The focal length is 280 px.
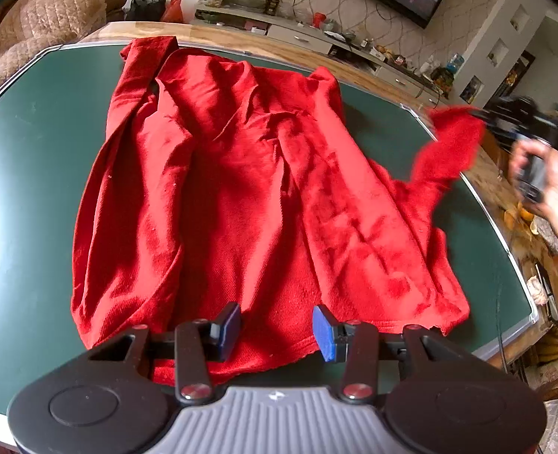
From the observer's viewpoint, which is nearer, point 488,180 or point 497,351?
point 497,351

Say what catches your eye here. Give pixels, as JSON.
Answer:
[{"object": "quilted sofa", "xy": [32, 33]}, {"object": "green table", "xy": [32, 164]}]

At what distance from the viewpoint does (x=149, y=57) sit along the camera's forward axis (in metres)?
0.30

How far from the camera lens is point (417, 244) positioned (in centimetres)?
24.5

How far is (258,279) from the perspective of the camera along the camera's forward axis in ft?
0.59

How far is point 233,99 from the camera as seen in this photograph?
1.019ft

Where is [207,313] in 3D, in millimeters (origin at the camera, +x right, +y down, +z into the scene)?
(-44, 52, 160)

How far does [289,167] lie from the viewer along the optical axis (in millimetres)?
272

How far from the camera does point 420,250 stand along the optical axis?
24.5 centimetres

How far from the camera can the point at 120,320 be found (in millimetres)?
123

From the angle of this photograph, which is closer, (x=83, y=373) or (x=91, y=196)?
(x=83, y=373)

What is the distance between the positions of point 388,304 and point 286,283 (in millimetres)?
88

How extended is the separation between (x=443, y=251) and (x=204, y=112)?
0.980ft

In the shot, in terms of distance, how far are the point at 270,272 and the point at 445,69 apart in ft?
10.08

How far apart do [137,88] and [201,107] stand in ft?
0.29

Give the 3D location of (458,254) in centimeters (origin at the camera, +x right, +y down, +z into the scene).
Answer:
(24.0, 3.3, 31.3)

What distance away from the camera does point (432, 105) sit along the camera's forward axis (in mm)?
2175

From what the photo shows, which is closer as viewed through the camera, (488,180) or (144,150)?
(144,150)
